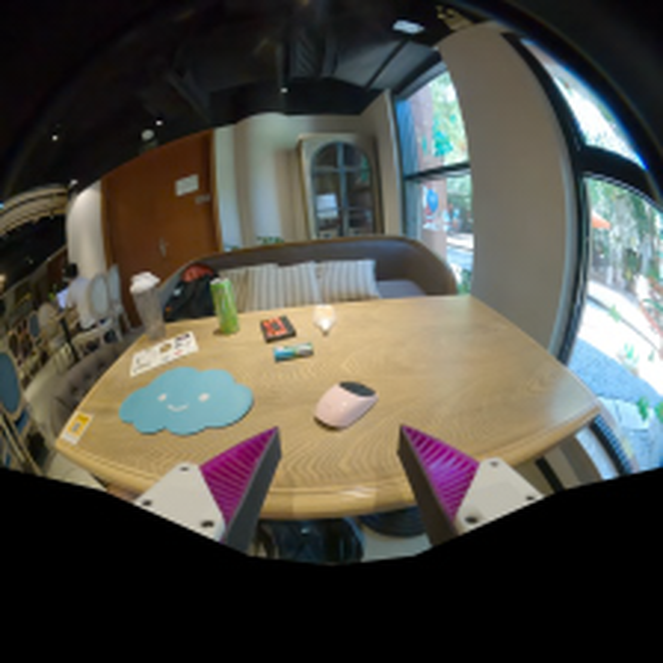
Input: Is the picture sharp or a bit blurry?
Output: A bit blurry
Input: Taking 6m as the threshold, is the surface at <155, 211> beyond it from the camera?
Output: no
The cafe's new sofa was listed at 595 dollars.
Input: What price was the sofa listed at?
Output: 595 dollars
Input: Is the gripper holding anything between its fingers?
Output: No, it's empty
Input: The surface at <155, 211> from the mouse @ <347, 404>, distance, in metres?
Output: about 3.59m
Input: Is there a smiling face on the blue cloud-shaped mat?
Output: Yes, the mat has a simple smiling face on it.
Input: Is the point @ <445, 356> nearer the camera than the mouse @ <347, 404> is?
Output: no
